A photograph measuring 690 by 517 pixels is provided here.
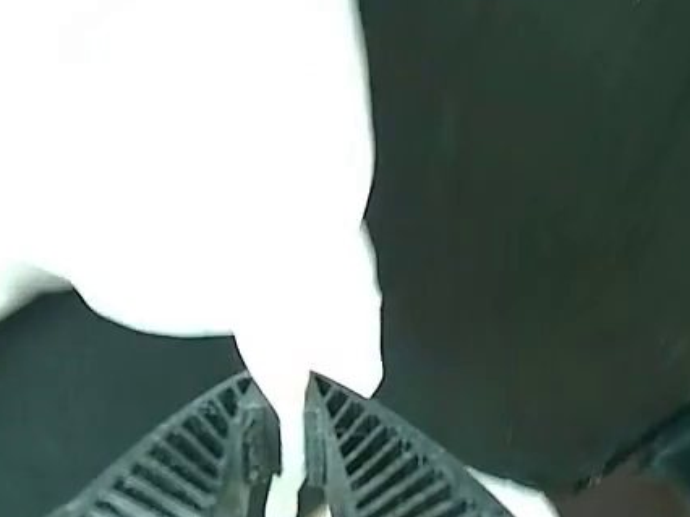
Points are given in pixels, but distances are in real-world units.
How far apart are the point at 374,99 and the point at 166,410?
130mm

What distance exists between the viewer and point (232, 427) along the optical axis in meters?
0.113

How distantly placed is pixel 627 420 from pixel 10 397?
21.8cm

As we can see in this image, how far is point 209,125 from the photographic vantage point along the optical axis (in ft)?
0.685

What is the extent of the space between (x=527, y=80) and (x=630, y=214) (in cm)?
5.6

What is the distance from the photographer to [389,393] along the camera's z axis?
0.840 ft

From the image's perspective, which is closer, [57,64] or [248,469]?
[248,469]

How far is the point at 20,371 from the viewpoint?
26.0 centimetres

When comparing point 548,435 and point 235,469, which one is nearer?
point 235,469

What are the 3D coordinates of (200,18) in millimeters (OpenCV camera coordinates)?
(-40, -65, 205)

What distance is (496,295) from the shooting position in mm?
248

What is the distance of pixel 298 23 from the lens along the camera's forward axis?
20.8 centimetres

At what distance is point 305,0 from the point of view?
0.209 metres

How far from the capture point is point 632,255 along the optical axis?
244mm

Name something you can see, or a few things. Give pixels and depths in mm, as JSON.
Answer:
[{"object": "white shirt", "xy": [159, 119], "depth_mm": 209}]

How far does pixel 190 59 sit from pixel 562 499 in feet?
0.651

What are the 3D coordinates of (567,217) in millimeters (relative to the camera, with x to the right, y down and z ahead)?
(73, -13, 243)
